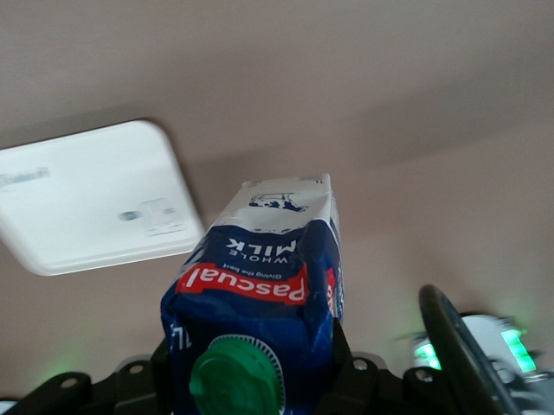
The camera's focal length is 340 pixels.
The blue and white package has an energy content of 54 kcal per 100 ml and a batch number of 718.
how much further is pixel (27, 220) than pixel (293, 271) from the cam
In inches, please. 15.1 inches
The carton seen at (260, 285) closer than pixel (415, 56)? Yes
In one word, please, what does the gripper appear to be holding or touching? Carton
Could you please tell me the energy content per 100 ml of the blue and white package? Its energy content is 54 kcal per 100 ml.
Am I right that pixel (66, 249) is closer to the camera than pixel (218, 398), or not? No
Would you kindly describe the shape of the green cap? The green cap is round.
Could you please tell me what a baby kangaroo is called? A joey
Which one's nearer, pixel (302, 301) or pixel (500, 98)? Pixel (302, 301)
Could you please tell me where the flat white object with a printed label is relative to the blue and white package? To its left
